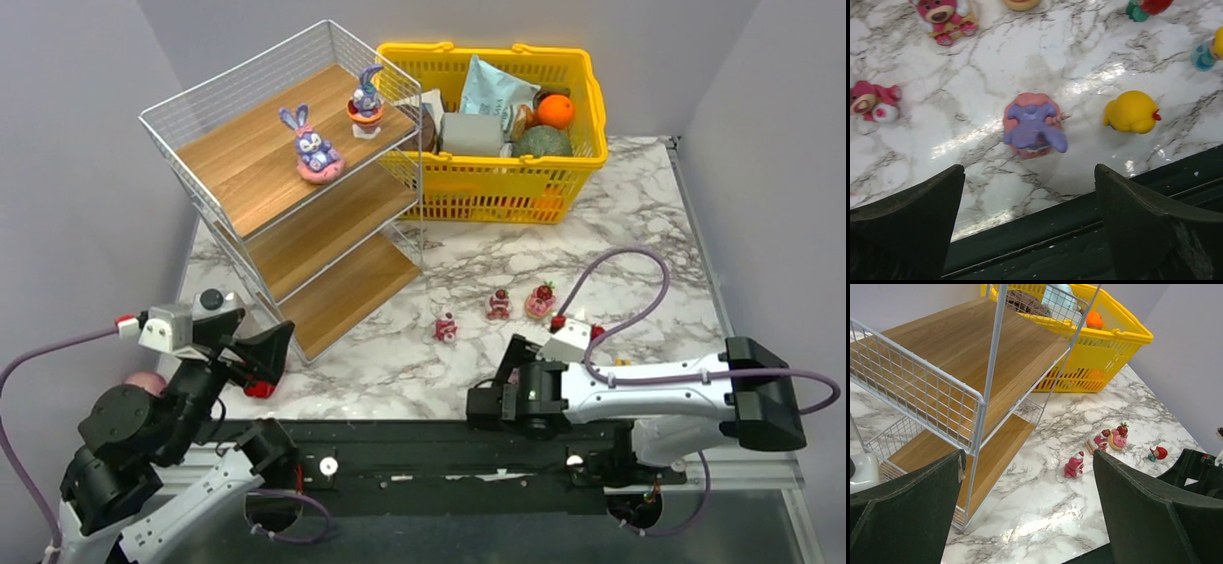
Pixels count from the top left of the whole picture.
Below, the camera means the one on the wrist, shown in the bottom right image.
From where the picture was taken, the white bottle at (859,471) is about 9.8 inches away.
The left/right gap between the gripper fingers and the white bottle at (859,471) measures 7.5 inches to the left.
